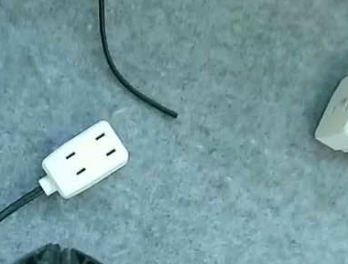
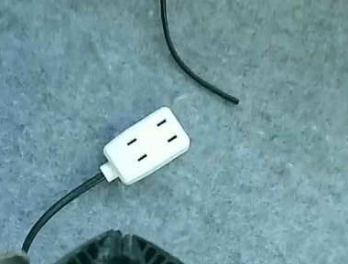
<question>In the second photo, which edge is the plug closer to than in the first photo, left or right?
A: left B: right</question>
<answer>B</answer>
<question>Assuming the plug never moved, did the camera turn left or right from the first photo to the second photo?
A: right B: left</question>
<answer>B</answer>
